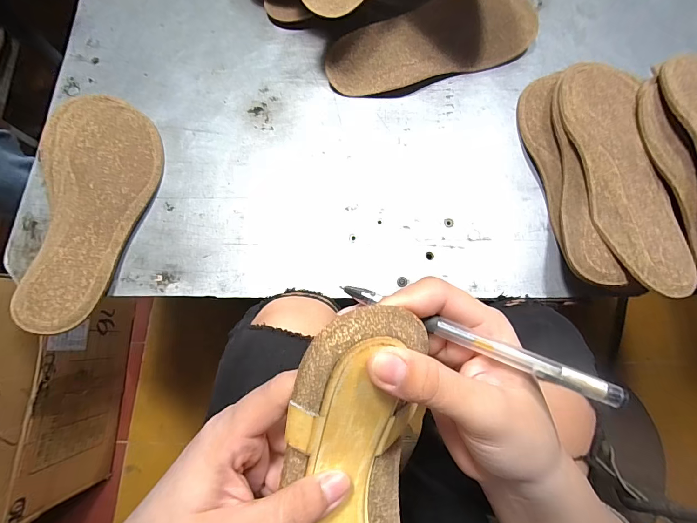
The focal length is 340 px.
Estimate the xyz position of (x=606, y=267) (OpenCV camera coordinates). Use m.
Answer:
(0.228, 0.005, 0.291)

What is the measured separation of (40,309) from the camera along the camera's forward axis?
320mm

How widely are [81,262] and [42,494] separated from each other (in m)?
0.49

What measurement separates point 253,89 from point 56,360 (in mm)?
554

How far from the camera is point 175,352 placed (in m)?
0.78

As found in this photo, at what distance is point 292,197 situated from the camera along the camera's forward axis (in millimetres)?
383

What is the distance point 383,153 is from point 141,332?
0.73 m

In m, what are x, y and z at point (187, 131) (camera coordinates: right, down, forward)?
(-0.187, -0.153, 0.404)

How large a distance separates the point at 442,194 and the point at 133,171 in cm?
33.8

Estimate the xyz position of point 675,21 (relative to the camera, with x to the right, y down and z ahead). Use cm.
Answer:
(42.6, -31.2, 41.1)

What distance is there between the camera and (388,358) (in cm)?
14.5

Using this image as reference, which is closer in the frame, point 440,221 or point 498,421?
point 498,421

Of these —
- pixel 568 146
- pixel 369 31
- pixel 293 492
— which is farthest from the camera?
pixel 369 31

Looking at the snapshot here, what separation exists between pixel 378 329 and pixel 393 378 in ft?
0.07

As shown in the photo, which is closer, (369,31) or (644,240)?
(644,240)

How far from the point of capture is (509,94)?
0.40 m

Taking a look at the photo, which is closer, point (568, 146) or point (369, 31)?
point (568, 146)

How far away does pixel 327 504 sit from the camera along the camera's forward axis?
17.0cm

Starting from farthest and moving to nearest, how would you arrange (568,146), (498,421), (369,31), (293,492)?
(369,31) > (568,146) > (293,492) > (498,421)

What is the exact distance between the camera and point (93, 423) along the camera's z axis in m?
0.68

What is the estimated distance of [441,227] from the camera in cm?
37.2

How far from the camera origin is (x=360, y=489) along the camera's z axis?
0.19 metres

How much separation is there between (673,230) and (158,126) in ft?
1.76
